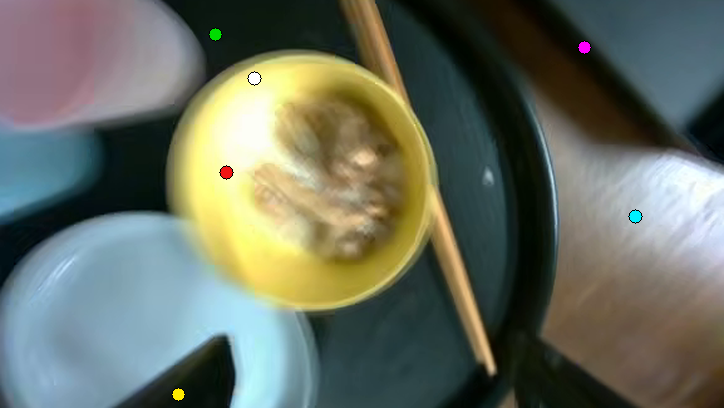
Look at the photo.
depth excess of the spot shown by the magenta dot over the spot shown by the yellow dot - 14cm.
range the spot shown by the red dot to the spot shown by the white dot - 6cm.
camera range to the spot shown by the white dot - 19cm.
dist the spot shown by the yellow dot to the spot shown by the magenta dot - 23cm.
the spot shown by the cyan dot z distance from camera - 24cm.
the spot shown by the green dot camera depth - 23cm.
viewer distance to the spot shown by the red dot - 22cm.
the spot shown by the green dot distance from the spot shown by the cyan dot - 26cm.
